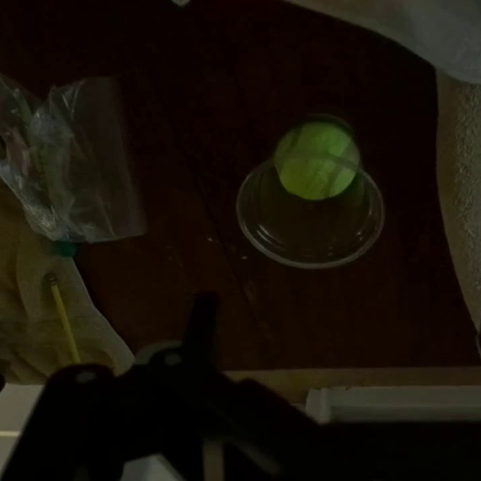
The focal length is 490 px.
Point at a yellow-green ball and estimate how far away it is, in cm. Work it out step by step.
Location: (318, 162)
Opposite edges: (278, 175), (356, 146)
Size in pixels = sqrt((356 - 278)^2 + (175 - 146)^2) = 83 px
Actual size: about 5.9 cm
Depth = focal length * actual size / size in pixels = 490 * 5.9 / 83 = 34.8 cm
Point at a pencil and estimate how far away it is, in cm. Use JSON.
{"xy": [64, 321], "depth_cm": 59.9}
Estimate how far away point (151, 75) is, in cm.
38.2
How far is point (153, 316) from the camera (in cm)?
60.3
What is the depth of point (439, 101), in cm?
34.3
